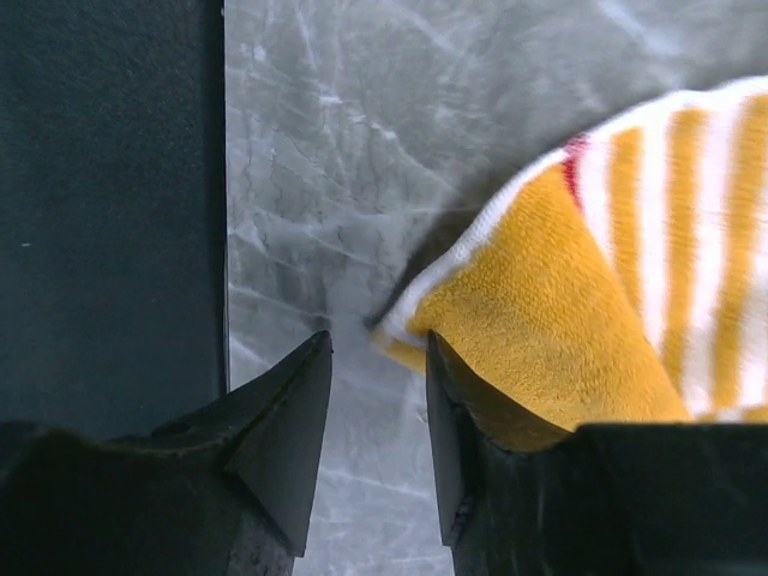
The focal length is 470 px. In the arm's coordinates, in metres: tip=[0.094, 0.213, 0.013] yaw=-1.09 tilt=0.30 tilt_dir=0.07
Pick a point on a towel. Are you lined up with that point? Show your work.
Towel: at (601, 293)
Going straight down, the gripper lands at: (376, 341)
Error right in the image ≈ 0.060 m
Error up in the image ≈ 0.026 m
Image right, in the arm's axes = (cos(yaw), sin(yaw)) = (cos(-1.09), sin(-1.09)) = (0.462, -0.887)
Image up, in the arm's axes = (-sin(yaw), cos(yaw)) = (0.887, 0.462)
Move = error right * image right + error up * image up = 0.060 * (0.462, -0.887) + 0.026 * (0.887, 0.462) = (0.051, -0.041) m
Target = tip + move = (0.094, 0.213) + (0.051, -0.041) = (0.145, 0.172) m
Length of the move = sqrt(0.051^2 + (-0.041)^2) = 0.065 m
Lined up (within 0.02 m)? 0.065 >= 0.02, so no
